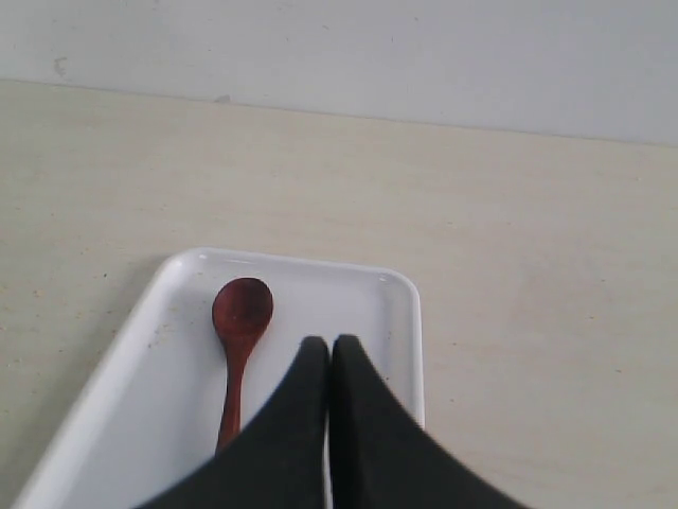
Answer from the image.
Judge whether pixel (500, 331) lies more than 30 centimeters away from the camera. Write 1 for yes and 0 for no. 1
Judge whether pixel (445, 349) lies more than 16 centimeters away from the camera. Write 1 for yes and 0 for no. 1
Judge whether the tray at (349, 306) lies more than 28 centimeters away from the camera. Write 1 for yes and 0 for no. 1
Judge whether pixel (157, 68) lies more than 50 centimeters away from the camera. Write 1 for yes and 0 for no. 1
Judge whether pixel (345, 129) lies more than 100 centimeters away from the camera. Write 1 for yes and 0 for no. 0
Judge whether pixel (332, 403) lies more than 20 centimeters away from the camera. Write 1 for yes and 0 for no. 0
